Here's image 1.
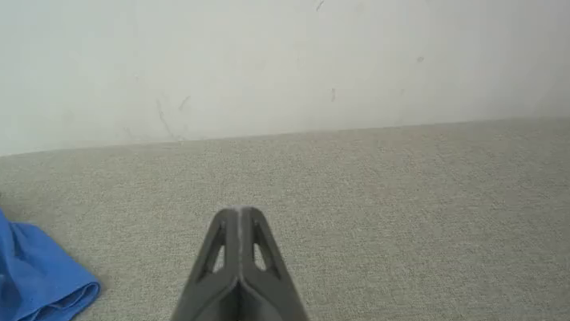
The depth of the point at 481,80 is 63.0 centimeters.
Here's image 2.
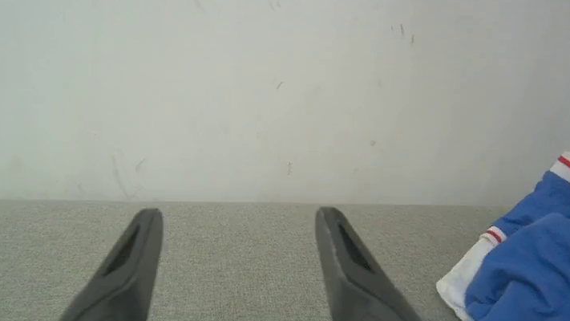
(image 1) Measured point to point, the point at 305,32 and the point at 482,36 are 25.7 centimeters apart.
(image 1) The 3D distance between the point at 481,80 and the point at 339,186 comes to 38.8 centimeters.
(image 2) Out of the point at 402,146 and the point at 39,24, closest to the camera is the point at 39,24.
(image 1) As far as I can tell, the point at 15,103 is 55.8 centimeters from the camera.
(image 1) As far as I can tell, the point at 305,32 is 55.7 centimeters from the camera.
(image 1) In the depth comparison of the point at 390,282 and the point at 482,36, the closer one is the point at 390,282.
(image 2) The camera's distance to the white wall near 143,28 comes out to 50.5 centimeters.
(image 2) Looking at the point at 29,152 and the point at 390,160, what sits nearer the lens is the point at 29,152.
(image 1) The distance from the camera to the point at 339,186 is 37.0 centimeters.
